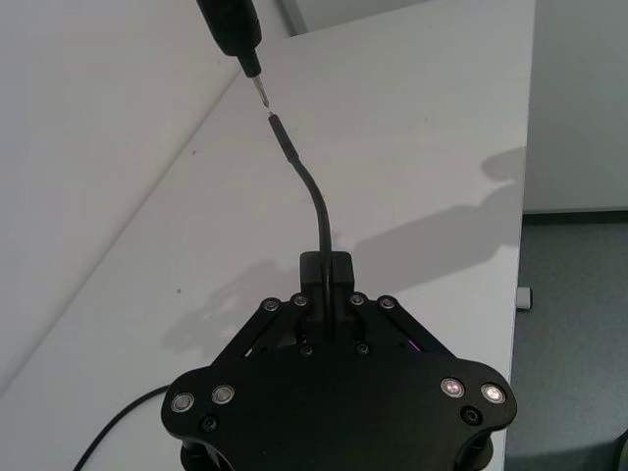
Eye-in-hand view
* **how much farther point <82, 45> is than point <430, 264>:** 0.19 meters
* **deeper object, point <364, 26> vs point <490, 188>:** Point <364, 26>
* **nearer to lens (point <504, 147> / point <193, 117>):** Point <504, 147>
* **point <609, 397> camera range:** 0.89 meters
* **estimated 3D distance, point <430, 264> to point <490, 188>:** 0.10 meters
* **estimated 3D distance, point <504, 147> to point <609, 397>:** 0.84 meters
